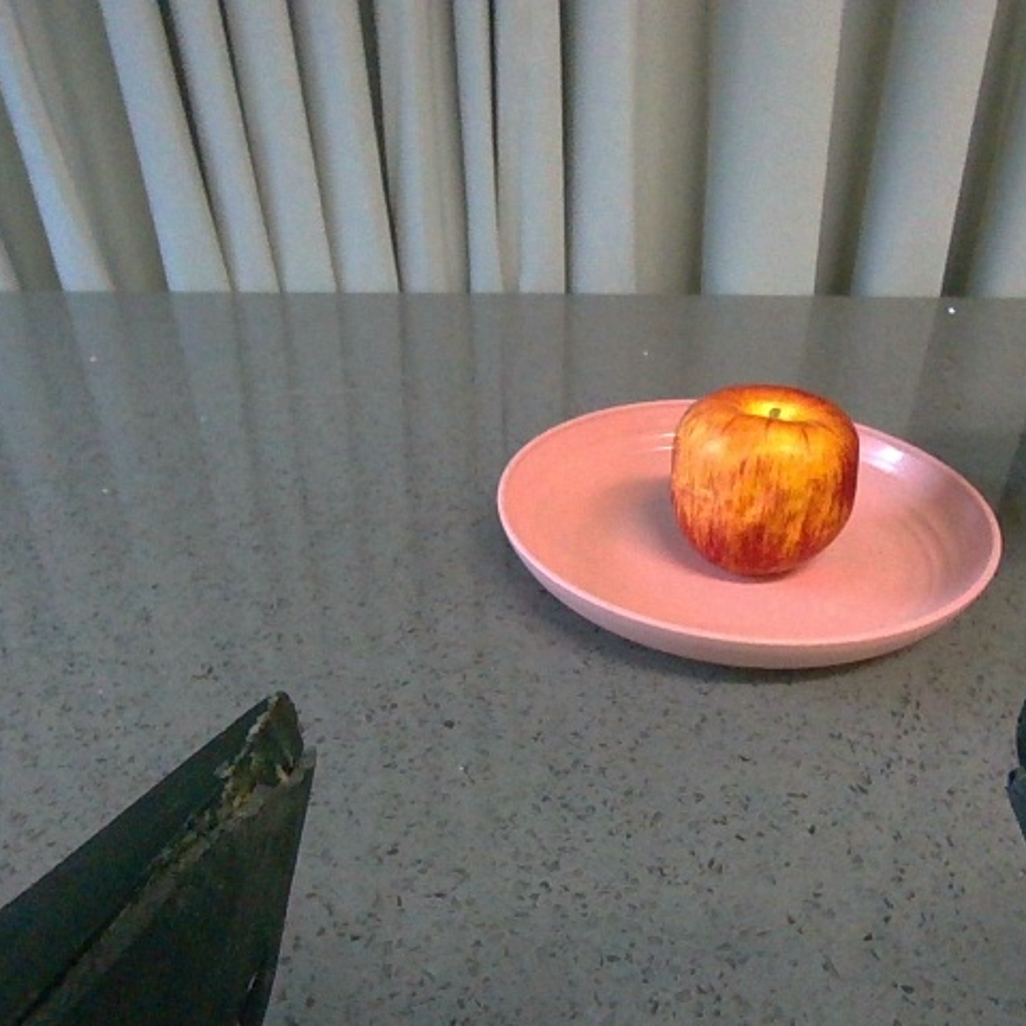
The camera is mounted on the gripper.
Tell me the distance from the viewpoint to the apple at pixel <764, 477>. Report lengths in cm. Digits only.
29.2

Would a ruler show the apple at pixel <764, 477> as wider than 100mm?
Nope

